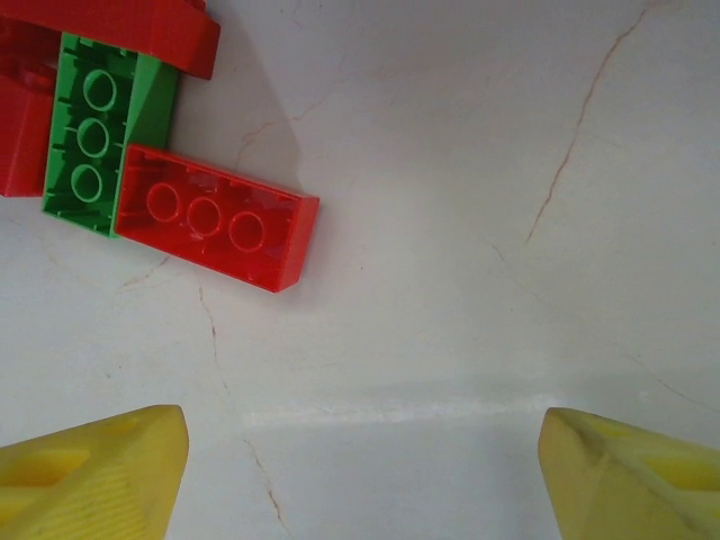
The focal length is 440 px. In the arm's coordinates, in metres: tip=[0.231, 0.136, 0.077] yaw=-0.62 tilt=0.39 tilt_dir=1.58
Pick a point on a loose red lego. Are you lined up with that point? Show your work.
Loose red lego: pixel (215, 231)
Going straight down, the gripper lands at: (407, 338)
Error right in the image ≈ -0.060 m
Error up in the image ≈ 0.038 m
Image right, in the arm's axes = (cos(yaw), sin(yaw)) = (cos(-0.62), sin(-0.62)) = (0.814, -0.581)
Image up, in the arm's axes = (-sin(yaw), cos(yaw)) = (0.581, 0.814)
Move = error right × image right + error up × image up = -0.060 × (0.814, -0.581) + 0.038 × (0.581, 0.814) = (-0.027, 0.066) m
Target = tip + move = (0.231, 0.136) + (-0.027, 0.066) = (0.204, 0.202) m
Length of the move = √((-0.027)² + 0.066²) = 0.071 m
Lined up (within 0.02 m)? 0.071 ≥ 0.02, so no
